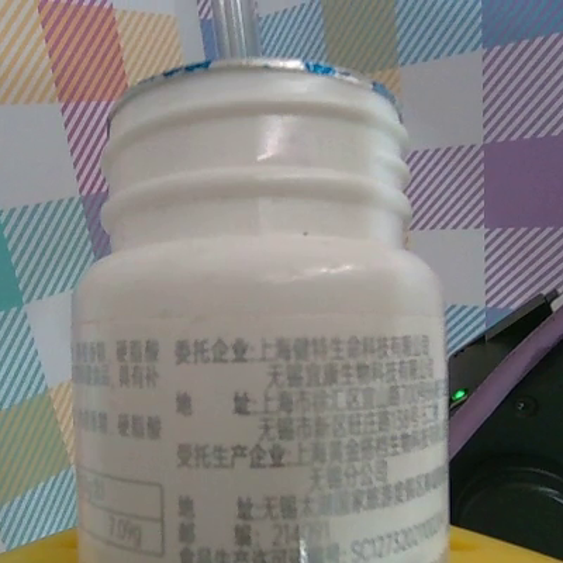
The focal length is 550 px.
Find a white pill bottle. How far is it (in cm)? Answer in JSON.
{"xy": [262, 418], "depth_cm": 5.1}
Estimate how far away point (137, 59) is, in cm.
59.2
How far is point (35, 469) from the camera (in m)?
0.544
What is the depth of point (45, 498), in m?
0.554
